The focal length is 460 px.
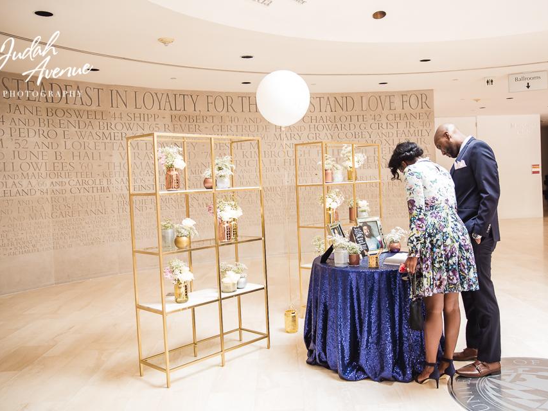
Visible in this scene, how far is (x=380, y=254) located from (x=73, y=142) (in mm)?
5679

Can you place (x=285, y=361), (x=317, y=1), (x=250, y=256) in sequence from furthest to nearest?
(x=250, y=256), (x=317, y=1), (x=285, y=361)

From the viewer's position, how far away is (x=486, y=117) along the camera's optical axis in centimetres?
1407

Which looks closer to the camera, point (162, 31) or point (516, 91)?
point (162, 31)

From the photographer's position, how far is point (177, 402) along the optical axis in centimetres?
319

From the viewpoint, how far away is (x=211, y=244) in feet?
12.7

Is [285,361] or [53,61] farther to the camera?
[53,61]

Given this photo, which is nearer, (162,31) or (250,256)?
(162,31)

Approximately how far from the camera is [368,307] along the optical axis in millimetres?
3254

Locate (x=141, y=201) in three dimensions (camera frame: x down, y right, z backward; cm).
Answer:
(-6, -235, -831)

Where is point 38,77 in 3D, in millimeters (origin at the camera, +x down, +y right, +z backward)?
(-1930, -3548, -7085)

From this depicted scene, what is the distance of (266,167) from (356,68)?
9.13 feet

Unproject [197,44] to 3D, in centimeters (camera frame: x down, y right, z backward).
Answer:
(-202, -96, -587)

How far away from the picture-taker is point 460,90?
31.6ft

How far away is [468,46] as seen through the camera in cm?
637

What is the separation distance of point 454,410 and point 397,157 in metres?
1.65

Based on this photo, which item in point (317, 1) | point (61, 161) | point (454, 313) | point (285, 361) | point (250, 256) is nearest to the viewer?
point (454, 313)

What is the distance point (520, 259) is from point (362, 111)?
4187 mm

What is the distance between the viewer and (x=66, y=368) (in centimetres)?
389

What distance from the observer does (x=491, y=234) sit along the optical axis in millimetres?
3249

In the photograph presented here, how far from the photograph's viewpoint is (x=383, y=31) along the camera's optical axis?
6.04m

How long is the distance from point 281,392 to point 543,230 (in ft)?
33.7

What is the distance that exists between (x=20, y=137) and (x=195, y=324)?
4.39 meters
